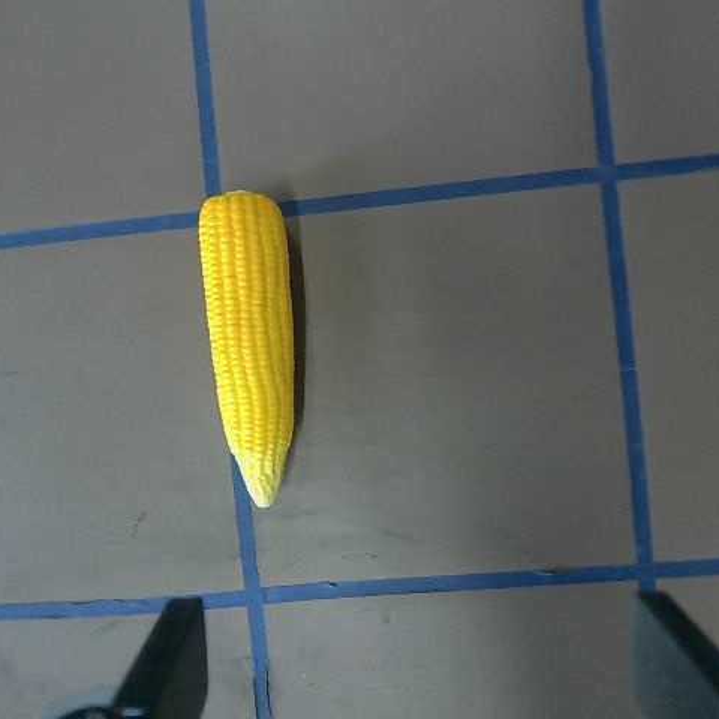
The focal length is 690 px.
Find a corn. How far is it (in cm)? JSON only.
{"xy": [244, 265], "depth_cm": 38.6}
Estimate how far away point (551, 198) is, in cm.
41.5
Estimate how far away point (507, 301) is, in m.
0.419
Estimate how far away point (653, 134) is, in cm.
40.9
